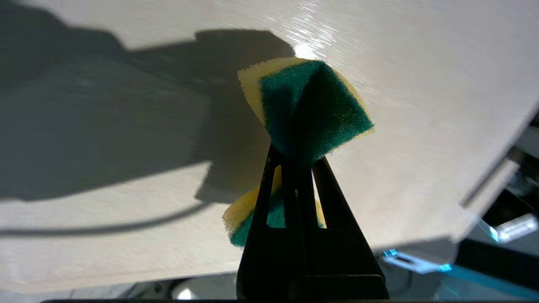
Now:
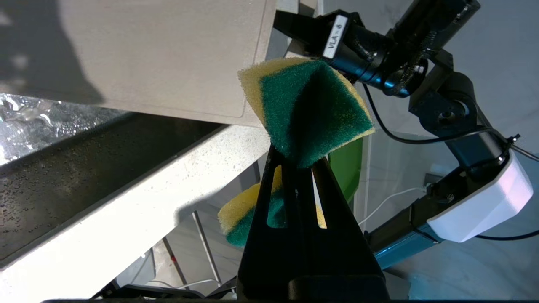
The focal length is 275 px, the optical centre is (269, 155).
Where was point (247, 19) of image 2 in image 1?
out of view
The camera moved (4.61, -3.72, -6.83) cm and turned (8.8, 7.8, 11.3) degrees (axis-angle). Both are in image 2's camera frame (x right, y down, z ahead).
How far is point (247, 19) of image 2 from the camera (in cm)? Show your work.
In image 1: out of view, so can't triangulate
Depth ≈ 30.5 cm
